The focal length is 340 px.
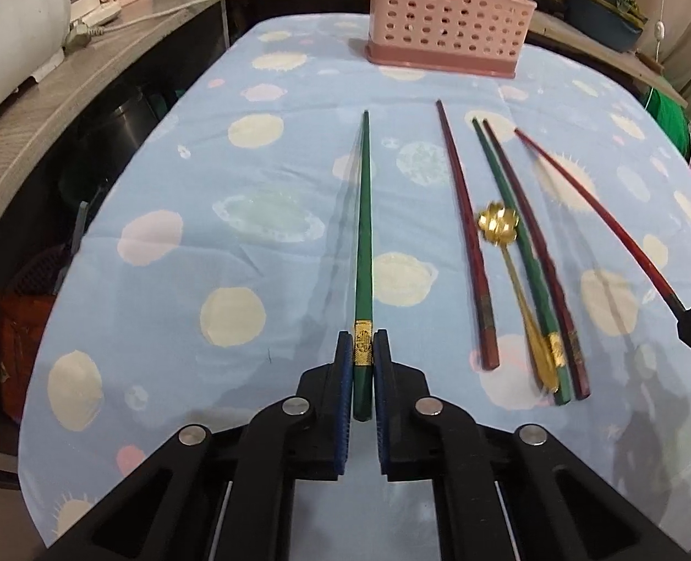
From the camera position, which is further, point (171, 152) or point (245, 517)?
point (171, 152)

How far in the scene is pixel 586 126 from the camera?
0.909 ft

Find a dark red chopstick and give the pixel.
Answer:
[466, 226]

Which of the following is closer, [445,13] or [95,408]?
[95,408]

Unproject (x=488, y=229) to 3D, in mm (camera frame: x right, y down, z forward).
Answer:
(88, -31, 194)

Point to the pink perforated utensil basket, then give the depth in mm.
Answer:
(447, 28), 271 mm

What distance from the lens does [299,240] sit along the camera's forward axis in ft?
0.630

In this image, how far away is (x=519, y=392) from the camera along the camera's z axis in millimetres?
150

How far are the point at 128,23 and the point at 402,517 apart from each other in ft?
1.675

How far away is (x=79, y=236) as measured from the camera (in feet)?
1.214

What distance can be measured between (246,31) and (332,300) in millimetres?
725

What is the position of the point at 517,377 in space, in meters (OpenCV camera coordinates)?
(0.088, 0.052, 0.154)

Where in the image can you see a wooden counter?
(39, 99)

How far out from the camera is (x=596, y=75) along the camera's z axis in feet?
1.293

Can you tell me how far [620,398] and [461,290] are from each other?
0.407 ft

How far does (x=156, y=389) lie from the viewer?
145 mm

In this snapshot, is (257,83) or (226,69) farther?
(226,69)

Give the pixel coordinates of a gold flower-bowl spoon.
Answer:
(513, 275)

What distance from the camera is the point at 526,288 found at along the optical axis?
0.590 ft

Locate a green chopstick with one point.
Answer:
(363, 237)

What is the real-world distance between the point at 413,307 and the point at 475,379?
0.049 meters

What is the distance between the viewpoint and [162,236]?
0.190 metres
